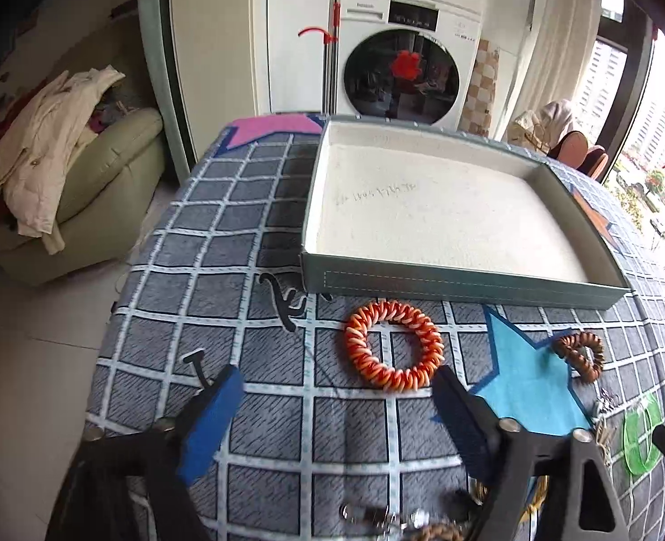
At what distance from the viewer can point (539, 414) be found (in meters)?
0.117

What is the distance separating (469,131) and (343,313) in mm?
1393

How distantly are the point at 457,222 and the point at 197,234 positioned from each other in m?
0.214

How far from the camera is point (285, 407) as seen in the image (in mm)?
126

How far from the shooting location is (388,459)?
0.356 ft

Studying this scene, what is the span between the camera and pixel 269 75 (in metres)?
0.936

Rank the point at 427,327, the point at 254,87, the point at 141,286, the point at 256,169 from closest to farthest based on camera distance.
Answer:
the point at 427,327, the point at 141,286, the point at 256,169, the point at 254,87

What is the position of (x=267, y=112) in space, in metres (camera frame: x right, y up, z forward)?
(-0.269, 0.666, 1.004)

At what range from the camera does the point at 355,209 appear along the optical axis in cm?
21.9

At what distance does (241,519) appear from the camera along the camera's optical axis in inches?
3.41

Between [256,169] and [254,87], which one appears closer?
[256,169]

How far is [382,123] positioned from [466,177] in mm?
111

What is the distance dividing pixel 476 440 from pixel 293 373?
0.099 metres

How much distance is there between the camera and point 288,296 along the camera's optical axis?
0.544 ft

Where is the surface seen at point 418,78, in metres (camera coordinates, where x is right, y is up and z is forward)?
(0.349, 0.810, 0.916)

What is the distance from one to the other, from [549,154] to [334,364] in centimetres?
102.2

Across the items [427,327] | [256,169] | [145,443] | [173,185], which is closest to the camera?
[145,443]

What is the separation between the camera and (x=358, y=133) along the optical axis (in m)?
0.287

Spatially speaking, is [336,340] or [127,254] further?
[127,254]

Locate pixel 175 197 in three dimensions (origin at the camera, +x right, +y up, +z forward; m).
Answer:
(-0.153, 0.074, 0.234)

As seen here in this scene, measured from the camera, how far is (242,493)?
9.6 cm

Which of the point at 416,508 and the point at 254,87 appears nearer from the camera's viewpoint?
the point at 416,508

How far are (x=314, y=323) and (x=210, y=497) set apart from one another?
0.114 meters
